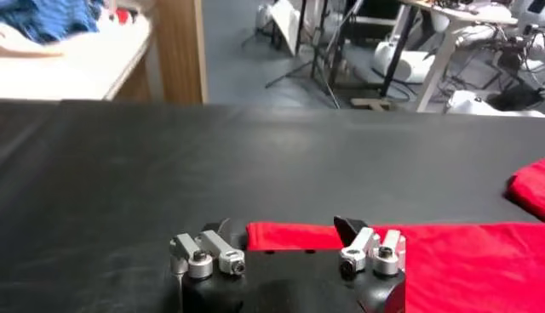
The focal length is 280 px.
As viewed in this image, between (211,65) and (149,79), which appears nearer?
(149,79)

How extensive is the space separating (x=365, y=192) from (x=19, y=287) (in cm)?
29.9

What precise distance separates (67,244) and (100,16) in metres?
0.57

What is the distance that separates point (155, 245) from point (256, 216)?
8.9cm

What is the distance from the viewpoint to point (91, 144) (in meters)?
0.31

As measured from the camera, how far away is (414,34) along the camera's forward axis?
2.65m

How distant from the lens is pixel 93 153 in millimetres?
299

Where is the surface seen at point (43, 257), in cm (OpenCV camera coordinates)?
(-17.2, 7.4, 20.7)

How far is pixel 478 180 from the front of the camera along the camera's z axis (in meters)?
0.34

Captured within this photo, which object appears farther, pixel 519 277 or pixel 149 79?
pixel 149 79

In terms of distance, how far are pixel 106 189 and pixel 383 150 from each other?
31.9 centimetres

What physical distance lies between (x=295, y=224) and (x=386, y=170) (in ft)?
0.49

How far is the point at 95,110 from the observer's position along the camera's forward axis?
14.15 inches

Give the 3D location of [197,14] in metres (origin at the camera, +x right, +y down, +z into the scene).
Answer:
(-0.191, -0.360, 0.700)

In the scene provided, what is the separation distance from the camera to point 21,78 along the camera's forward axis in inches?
16.51

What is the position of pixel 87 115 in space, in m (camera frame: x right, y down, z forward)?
(-0.235, -0.054, 0.351)

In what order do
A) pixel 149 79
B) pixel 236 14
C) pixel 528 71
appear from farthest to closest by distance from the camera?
pixel 236 14 → pixel 528 71 → pixel 149 79

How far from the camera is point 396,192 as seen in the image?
305 mm

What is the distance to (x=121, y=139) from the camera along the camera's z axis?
323 mm

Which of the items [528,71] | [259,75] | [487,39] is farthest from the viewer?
[259,75]

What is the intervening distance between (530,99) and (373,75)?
1263 millimetres

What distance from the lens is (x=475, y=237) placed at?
10.36 inches

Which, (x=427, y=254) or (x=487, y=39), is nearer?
(x=427, y=254)
